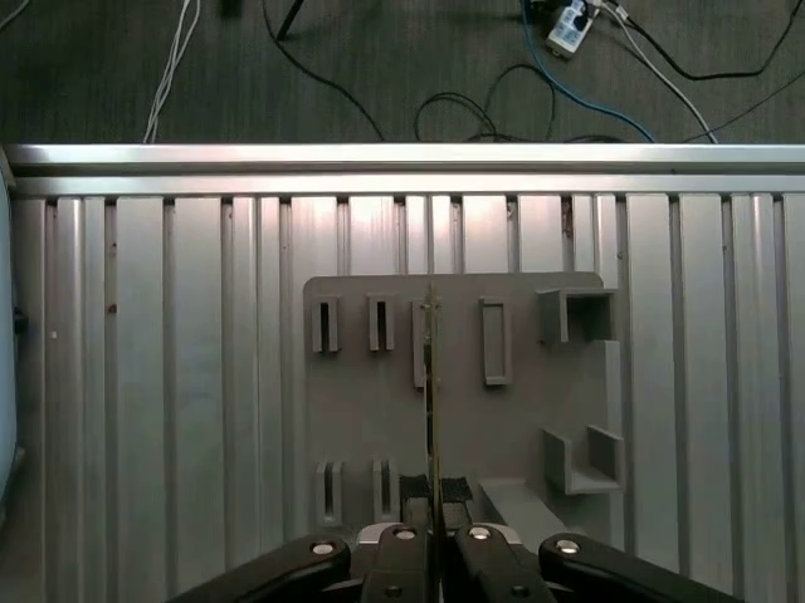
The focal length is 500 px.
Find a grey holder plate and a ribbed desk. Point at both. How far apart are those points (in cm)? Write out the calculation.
Grey holder plate: pixel (364, 416), depth ≈ 33.6 cm
Ribbed desk: pixel (151, 378), depth ≈ 33.7 cm
Difference in the image plane ≈ 14.7 cm
Depth difference = 33.7 − 33.6 = 0.1 cm
Distance = √(difference in the image plane² + depth difference²) = √(14.7² + 0.1²) = 14.7 cm
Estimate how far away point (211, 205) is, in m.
0.344
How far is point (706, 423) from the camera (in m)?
0.355
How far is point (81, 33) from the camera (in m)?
1.188
